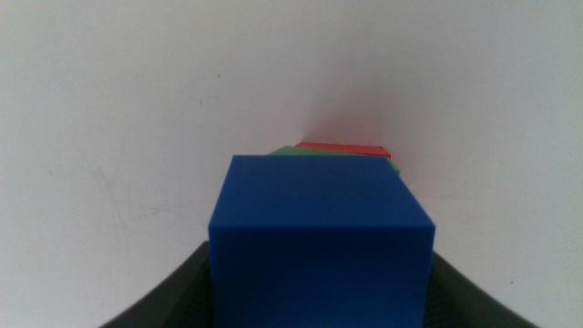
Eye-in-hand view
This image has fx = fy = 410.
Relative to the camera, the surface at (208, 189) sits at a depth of 25 cm.
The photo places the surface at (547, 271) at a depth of 24 cm.
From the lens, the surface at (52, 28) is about 24 cm away.
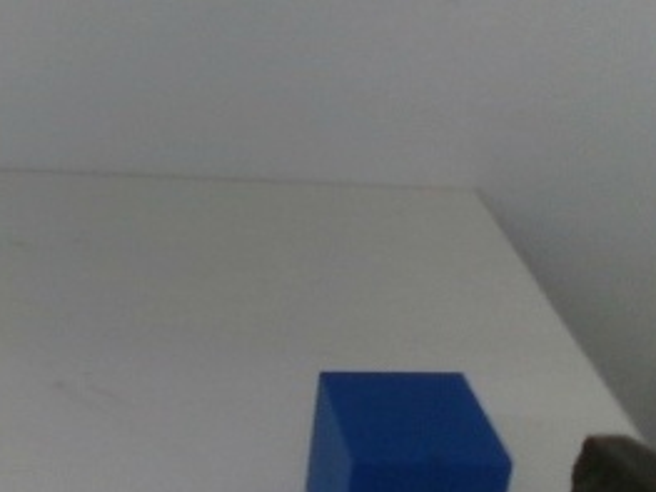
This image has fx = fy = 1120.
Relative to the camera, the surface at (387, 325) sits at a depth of 53 cm.
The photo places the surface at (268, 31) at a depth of 62 cm.
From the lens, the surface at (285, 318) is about 52 cm away.
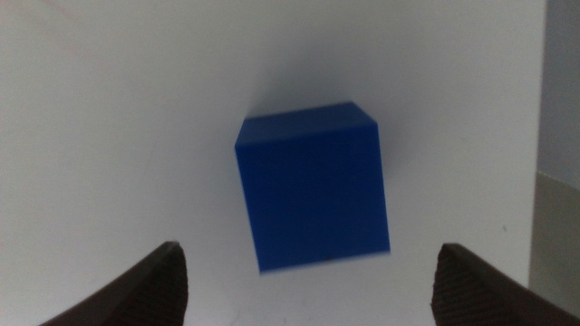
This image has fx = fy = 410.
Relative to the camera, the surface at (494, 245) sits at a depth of 20 cm.
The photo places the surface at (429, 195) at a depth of 19 cm.
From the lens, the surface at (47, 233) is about 19 cm away.
